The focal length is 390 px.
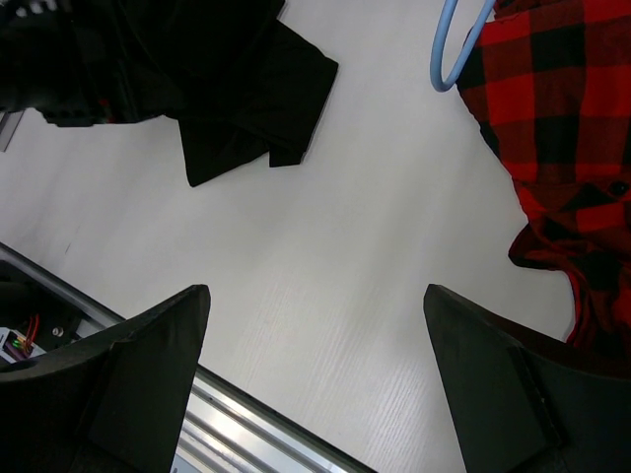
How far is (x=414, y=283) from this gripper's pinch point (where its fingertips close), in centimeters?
27.8

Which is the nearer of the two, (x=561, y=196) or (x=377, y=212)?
(x=561, y=196)

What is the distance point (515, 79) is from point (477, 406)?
33.0 cm

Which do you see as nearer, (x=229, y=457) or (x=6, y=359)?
(x=229, y=457)

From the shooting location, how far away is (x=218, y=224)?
0.49m

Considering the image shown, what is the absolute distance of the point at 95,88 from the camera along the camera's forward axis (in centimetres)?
30.7

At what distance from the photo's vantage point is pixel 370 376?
40.1 cm

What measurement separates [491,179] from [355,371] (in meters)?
0.25

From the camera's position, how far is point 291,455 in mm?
408

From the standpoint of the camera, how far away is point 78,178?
0.58 meters

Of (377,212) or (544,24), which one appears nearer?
(544,24)

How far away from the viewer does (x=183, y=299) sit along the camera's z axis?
12.6cm

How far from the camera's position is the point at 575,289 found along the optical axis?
35.0cm

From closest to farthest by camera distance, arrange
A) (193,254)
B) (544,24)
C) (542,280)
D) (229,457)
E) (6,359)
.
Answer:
(544,24) < (542,280) < (229,457) < (193,254) < (6,359)

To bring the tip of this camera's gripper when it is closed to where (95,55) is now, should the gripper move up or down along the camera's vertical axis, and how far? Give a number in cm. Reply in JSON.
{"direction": "up", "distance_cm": 16.4}

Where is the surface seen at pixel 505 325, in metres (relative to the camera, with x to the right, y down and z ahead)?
(0.048, 0.022, 0.099)

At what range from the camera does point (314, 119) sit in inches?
18.66

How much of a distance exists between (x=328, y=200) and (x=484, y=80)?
0.657 ft

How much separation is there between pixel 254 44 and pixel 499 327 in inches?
20.26

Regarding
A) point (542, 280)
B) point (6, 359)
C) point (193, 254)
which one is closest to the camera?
point (542, 280)

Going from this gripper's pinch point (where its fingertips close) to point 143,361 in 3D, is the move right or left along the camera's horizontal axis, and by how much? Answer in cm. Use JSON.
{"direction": "left", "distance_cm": 4.2}

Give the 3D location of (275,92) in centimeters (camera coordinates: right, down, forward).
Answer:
(-5.6, -19.1, 49.4)

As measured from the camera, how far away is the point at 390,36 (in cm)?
47.1

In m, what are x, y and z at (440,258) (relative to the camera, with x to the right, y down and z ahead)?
(0.126, 0.019, 0.404)

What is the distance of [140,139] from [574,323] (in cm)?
58.2

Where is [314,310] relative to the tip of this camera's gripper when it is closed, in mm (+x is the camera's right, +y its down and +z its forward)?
(-4, 59, 283)

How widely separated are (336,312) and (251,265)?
11.9 centimetres
